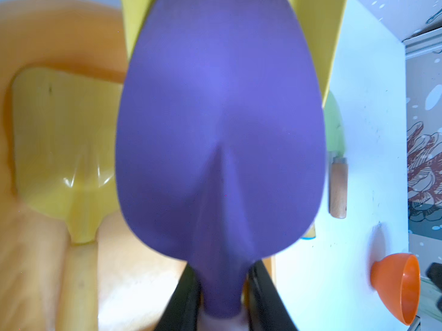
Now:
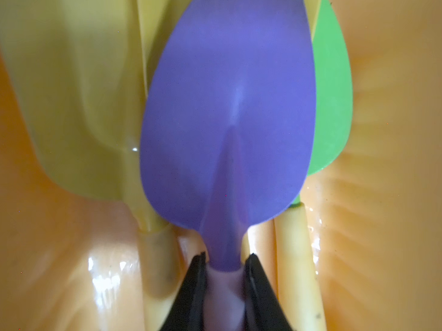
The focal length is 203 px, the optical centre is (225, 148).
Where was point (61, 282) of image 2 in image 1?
[21, 289]
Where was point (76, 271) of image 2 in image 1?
[31, 282]
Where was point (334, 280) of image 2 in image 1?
hidden
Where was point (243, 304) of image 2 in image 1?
on the gripper
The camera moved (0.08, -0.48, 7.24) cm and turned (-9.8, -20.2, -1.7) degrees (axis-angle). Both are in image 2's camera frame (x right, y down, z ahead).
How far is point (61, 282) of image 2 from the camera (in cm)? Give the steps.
Match in image 1: (21, 289)
Lens distortion: small, but non-square pixels can throw off triangulation
Estimated depth ≈ 8.6 cm
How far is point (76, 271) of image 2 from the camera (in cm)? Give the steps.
Match in image 1: (31, 282)
Lens distortion: small, but non-square pixels can throw off triangulation
Estimated depth ≈ 9.2 cm
